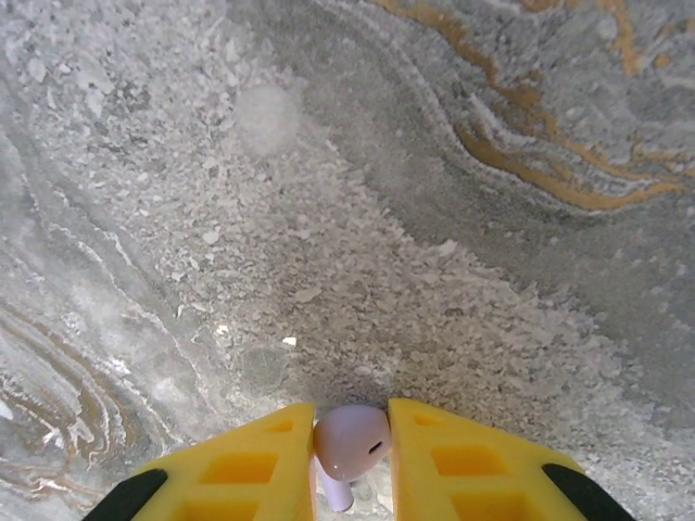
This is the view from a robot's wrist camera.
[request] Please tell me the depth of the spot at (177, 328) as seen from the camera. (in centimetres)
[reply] 9.8 centimetres
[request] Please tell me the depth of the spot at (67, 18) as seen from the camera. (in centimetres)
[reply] 7.6 centimetres
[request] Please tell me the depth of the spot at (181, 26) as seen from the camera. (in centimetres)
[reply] 7.2 centimetres
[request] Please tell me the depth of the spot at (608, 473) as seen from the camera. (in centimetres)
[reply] 8.7 centimetres
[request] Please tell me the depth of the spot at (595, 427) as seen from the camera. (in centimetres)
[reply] 8.3 centimetres
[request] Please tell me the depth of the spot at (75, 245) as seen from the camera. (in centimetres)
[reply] 9.6 centimetres
